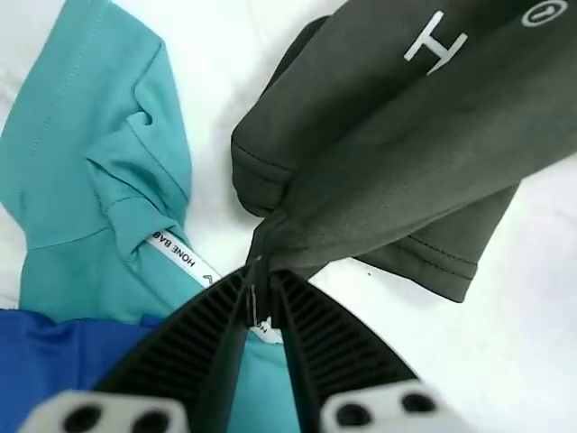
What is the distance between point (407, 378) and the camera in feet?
0.269

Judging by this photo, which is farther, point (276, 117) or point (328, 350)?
point (276, 117)

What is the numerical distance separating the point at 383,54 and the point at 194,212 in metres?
0.106

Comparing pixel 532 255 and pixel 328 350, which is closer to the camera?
pixel 328 350

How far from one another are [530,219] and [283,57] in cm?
12.5

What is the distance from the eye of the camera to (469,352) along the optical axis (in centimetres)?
19.6

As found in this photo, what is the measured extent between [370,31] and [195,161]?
0.091 meters

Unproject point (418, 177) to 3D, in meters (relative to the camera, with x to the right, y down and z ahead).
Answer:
(0.042, -0.010, 0.125)

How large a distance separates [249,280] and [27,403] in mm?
157

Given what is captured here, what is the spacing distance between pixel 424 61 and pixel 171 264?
135 millimetres

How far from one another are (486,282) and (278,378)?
108 millimetres

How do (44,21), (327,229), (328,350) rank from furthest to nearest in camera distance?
(44,21) > (327,229) > (328,350)

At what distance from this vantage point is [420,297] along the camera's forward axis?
0.191 meters

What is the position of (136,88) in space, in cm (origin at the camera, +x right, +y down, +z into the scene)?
(-5.9, -5.1, 17.1)

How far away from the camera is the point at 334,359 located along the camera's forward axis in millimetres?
88

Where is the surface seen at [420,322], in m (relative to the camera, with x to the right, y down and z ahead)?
(0.067, 0.053, 0.194)

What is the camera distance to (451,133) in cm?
12.2

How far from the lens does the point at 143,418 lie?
70 millimetres

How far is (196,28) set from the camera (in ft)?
0.563

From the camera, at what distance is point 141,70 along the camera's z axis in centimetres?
17.2

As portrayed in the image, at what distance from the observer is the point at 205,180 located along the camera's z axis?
0.188 meters

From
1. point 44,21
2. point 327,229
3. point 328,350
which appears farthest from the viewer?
point 44,21

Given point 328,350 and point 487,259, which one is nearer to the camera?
point 328,350
